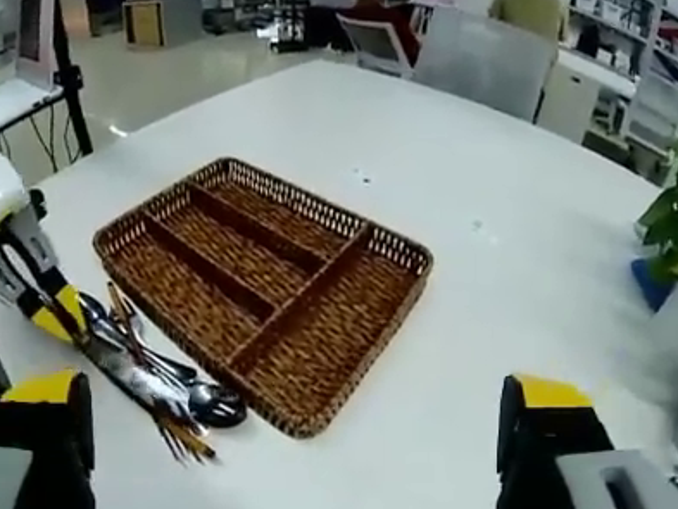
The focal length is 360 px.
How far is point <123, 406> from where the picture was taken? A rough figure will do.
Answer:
0.29 meters.
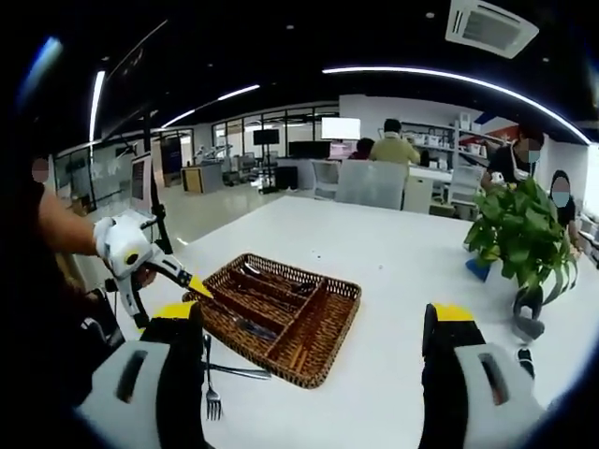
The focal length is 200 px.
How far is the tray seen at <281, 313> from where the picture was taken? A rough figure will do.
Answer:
0.40 meters.
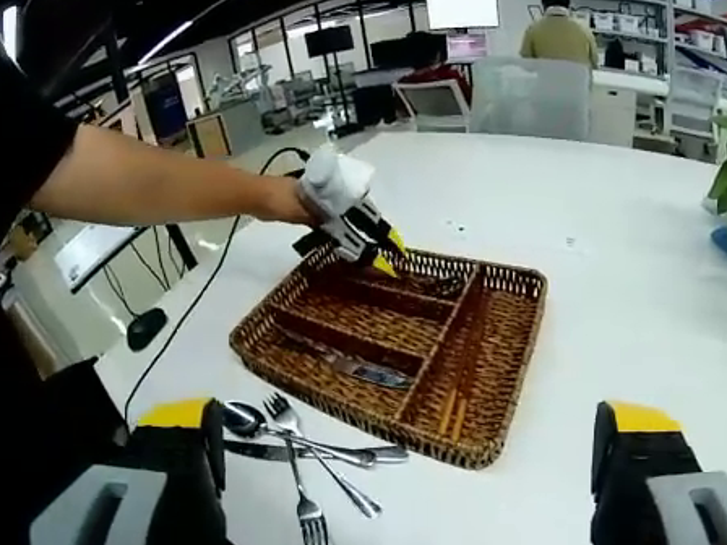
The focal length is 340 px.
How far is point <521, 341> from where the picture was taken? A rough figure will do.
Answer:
0.38 meters.
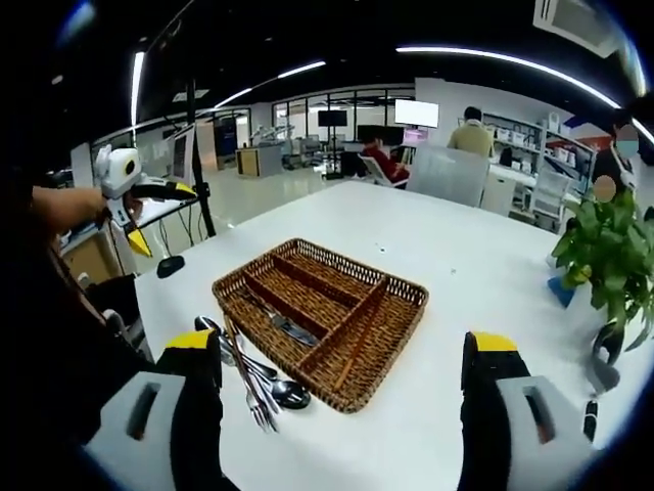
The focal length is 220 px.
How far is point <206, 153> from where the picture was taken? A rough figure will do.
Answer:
5.34 meters.
